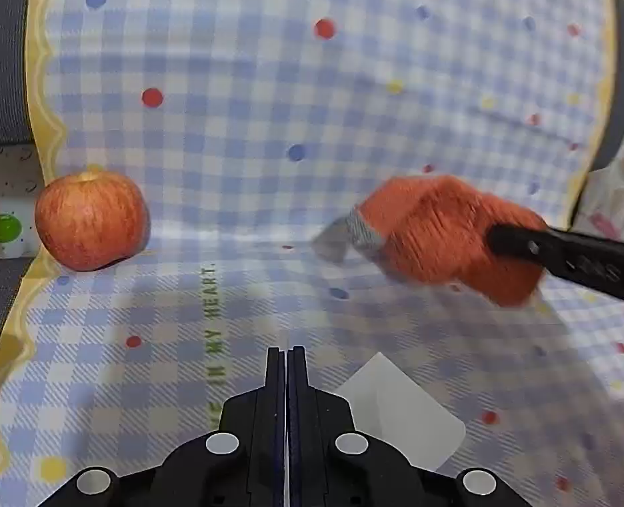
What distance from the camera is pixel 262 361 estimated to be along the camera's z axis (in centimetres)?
22.2

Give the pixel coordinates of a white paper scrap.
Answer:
(403,409)

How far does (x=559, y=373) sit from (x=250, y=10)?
338 mm

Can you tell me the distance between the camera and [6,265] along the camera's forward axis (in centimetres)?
25.2

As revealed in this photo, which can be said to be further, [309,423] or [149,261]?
[149,261]

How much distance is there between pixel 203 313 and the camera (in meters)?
0.25

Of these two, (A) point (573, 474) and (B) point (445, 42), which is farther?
(B) point (445, 42)

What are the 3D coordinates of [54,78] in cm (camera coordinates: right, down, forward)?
(-17.5, -12.2, 22.4)

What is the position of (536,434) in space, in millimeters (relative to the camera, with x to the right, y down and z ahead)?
(138, 108, 205)

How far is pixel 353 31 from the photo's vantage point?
0.27 metres

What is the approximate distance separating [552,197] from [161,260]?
1.440 ft

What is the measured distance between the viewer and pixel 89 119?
252 millimetres

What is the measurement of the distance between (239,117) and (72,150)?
12.9cm

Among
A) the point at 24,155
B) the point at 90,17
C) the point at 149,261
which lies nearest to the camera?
the point at 90,17

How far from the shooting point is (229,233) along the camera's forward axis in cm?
33.3

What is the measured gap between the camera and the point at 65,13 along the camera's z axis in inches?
8.05

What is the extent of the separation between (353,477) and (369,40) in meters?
0.29

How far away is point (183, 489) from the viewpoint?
6.1 centimetres
